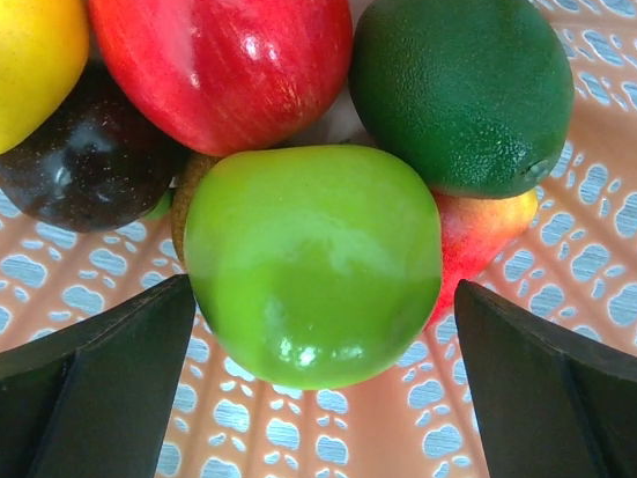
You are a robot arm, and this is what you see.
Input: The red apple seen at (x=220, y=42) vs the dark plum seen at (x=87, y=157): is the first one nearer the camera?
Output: yes
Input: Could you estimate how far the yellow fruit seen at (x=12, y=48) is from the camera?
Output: about 11.4 cm
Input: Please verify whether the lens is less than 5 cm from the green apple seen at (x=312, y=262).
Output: no
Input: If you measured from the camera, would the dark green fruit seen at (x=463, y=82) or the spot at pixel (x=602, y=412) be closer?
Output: the spot at pixel (x=602, y=412)
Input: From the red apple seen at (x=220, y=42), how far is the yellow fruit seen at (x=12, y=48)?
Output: about 5.1 cm
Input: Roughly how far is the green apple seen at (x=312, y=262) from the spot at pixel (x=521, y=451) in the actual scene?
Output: about 6.3 cm
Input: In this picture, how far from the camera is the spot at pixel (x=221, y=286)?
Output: about 12.2 cm
